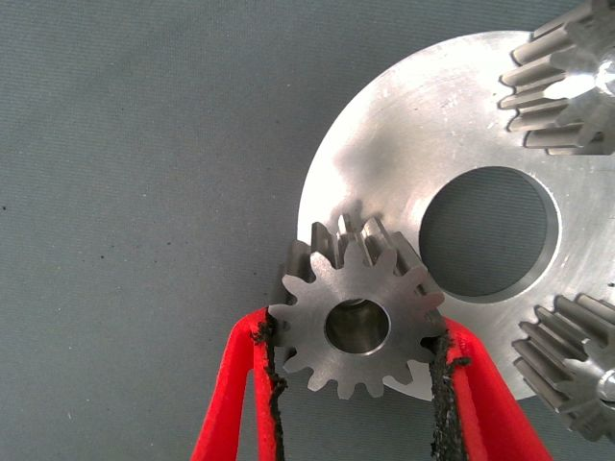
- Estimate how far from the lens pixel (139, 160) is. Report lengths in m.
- 0.141 m
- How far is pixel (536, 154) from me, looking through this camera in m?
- 0.133 m
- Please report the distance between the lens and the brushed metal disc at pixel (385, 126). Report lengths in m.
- 0.133 m
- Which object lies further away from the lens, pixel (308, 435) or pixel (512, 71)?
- Pixel (308, 435)
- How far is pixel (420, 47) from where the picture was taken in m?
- 0.131 m
